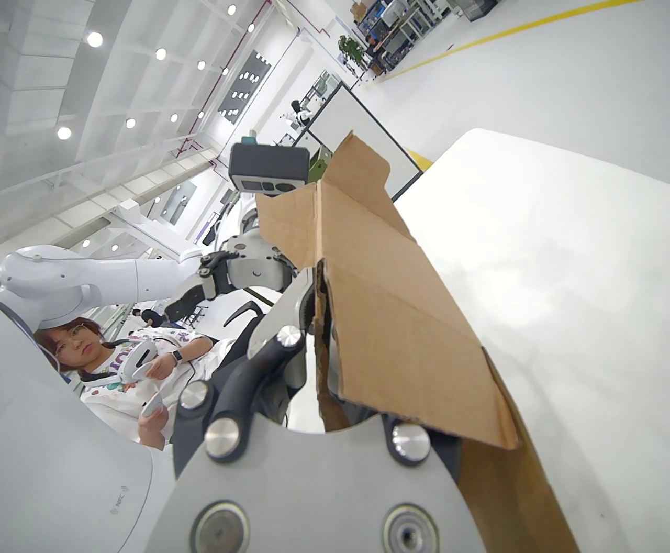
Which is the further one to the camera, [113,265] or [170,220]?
[170,220]

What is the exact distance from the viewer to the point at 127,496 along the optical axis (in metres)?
0.330

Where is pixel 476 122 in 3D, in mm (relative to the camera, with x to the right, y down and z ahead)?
(837, -807, 1394)

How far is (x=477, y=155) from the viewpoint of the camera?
421 millimetres

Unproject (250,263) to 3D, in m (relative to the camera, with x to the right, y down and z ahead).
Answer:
(-0.081, 0.001, 0.248)

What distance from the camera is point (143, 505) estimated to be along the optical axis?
33.6 centimetres

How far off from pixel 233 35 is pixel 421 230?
7191 mm

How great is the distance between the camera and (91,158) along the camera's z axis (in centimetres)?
420.2

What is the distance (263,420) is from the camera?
0.203ft

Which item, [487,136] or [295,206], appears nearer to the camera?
[295,206]

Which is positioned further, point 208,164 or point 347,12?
point 208,164

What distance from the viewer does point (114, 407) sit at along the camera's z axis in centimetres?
75.8

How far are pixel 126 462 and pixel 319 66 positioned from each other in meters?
6.332

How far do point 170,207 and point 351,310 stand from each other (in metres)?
6.710

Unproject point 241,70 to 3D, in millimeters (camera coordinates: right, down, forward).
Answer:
(-2061, -4337, 5467)

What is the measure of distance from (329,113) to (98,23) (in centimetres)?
434.5

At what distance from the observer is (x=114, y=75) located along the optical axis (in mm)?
3635

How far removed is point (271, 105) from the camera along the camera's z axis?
5.426 meters

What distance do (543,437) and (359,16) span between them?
5.039 meters

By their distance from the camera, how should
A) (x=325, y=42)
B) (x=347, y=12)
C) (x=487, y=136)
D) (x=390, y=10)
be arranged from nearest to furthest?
1. (x=487, y=136)
2. (x=390, y=10)
3. (x=347, y=12)
4. (x=325, y=42)

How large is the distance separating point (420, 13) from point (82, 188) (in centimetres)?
613.4

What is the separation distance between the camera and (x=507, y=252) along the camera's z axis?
0.289 metres

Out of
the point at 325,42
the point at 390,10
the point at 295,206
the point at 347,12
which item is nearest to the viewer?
the point at 295,206
